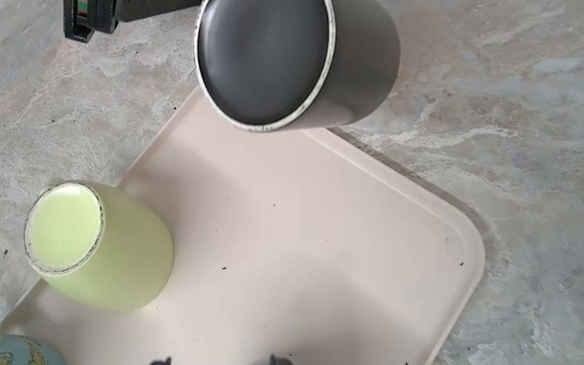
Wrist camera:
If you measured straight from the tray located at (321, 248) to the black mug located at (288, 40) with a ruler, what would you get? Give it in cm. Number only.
19
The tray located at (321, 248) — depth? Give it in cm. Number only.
34
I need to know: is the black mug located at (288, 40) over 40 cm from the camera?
No.
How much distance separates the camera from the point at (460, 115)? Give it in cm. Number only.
37
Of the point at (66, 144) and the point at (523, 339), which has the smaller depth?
point at (523, 339)
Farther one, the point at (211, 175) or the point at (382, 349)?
point at (211, 175)
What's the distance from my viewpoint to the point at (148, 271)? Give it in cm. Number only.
31
